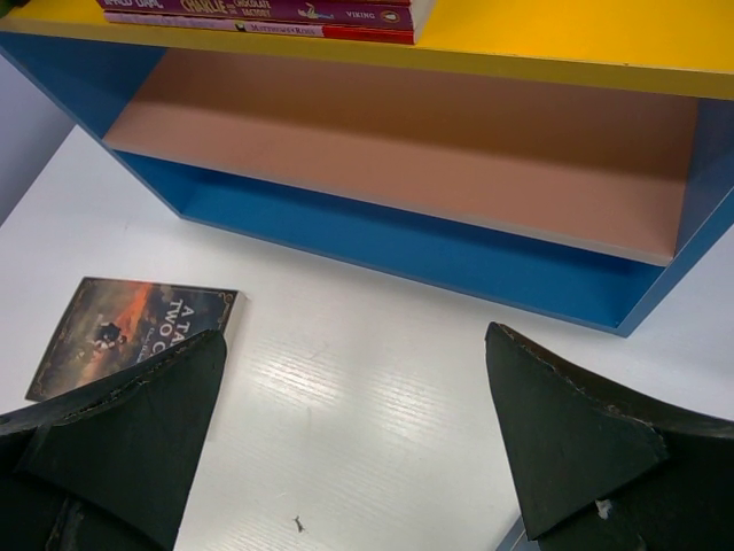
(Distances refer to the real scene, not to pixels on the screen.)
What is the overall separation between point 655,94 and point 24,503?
388 mm

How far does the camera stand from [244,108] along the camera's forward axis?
40.2cm

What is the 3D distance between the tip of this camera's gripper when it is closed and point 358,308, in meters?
0.304

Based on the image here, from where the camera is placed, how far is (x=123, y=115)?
0.439m

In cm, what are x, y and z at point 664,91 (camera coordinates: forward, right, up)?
(17.4, 11.5, 7.3)

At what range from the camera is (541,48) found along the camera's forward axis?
0.603ft

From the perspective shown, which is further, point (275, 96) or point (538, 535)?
point (275, 96)

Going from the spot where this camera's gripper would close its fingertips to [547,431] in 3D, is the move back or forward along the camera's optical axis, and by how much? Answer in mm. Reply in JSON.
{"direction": "back", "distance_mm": 54}

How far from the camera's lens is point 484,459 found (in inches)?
14.54

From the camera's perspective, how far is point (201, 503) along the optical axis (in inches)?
15.94

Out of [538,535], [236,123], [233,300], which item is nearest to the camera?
[538,535]

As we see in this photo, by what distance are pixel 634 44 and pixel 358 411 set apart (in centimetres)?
33.6

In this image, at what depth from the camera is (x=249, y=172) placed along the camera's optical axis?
37.5 centimetres

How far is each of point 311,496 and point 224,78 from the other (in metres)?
0.388

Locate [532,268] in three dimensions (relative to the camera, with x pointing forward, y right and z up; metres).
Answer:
(0.419, 0.152, 0.010)

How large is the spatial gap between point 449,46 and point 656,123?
19.3cm

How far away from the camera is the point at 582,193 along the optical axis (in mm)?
295

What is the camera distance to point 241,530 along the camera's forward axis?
1.271ft

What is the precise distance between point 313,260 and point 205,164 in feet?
0.490

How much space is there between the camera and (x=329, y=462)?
396 millimetres

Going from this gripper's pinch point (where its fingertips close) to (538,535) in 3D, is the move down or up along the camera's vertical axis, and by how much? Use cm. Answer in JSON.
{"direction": "down", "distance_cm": 4.0}

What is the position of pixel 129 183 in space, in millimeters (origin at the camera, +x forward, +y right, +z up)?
(603, -322, 129)

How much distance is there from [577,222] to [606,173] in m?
0.042

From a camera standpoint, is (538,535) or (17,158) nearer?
(538,535)

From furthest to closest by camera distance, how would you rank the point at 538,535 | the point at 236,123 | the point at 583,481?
1. the point at 236,123
2. the point at 538,535
3. the point at 583,481

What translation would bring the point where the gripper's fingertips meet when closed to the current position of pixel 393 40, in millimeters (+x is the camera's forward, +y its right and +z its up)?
(54, 17, 127)
